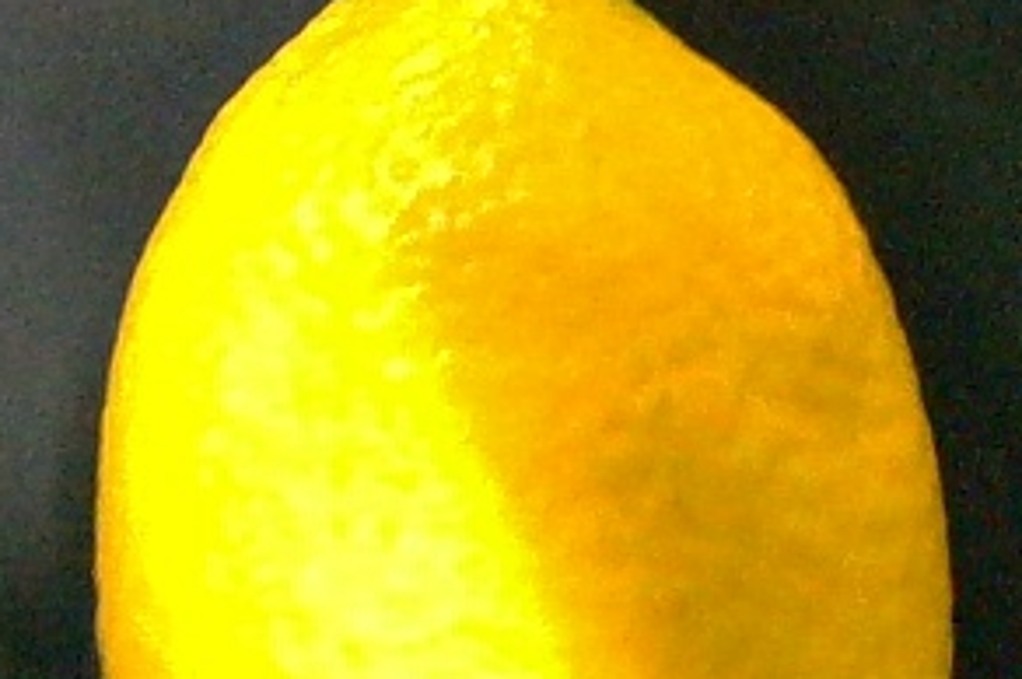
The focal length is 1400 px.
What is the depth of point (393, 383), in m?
0.080
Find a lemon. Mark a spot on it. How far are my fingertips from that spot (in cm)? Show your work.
Where the fingertips would meet: pixel (484, 547), depth ≈ 10.0 cm
Lemon: pixel (526, 551), depth ≈ 7.8 cm
Ahead = object depth - fingertip depth = 7.8 - 10.0 = -2.2 cm
Right of the fingertips ≈ 0.1 cm
Down from the fingertips ≈ -0.5 cm
Distance = sqrt(ahead^2 + right^2 + down^2) = sqrt((-2.2)^2 + 0.1^2 + (-0.5)^2) = 2.3 cm
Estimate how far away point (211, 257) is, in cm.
8.9
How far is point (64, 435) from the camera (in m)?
0.131
